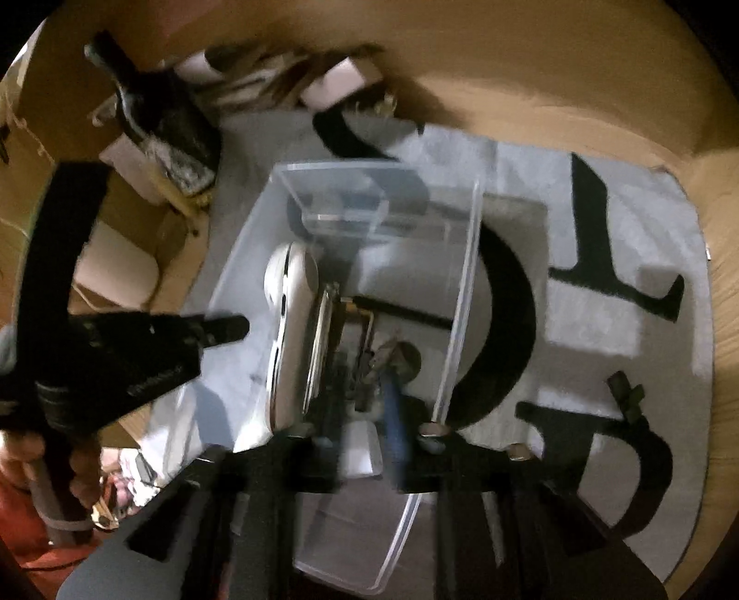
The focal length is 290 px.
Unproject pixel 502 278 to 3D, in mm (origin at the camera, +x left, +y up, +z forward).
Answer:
(-110, 22, 204)

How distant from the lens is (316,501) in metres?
0.176

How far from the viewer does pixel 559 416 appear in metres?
0.156

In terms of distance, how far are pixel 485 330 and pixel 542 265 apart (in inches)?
3.04

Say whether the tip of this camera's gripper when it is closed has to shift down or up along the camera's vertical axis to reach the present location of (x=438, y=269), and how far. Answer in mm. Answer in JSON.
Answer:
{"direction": "up", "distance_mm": 65}

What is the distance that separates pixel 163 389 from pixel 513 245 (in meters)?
0.254

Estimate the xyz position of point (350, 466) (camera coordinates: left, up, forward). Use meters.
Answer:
(0.007, -0.094, 0.148)

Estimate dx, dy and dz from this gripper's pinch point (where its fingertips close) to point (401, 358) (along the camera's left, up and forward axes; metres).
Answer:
(-0.026, 0.000, 0.065)

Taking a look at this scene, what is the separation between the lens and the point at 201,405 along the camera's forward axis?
0.222 m

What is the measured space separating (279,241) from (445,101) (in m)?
0.258

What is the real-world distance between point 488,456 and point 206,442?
0.243 meters

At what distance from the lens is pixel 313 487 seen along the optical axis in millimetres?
66

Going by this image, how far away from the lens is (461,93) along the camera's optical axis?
249mm

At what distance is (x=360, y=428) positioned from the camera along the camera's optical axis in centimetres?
16.3

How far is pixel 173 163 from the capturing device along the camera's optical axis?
8.11 inches

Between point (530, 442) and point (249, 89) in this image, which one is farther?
point (249, 89)

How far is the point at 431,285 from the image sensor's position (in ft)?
0.713

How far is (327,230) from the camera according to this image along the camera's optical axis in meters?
0.259

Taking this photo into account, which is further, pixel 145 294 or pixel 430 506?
pixel 145 294

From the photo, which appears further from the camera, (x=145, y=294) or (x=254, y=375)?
(x=145, y=294)

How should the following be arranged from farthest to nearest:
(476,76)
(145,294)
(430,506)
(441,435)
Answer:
(145,294), (476,76), (430,506), (441,435)

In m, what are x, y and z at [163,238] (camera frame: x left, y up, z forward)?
(0.309, 0.104, 0.356)

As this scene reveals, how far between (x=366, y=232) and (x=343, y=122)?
11.4cm

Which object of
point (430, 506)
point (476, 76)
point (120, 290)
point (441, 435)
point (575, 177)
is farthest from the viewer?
point (120, 290)

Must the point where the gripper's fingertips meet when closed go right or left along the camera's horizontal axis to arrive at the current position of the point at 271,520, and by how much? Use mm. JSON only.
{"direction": "left", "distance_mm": 21}

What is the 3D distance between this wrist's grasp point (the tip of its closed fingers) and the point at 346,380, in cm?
7.2

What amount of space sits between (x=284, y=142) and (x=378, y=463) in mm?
300
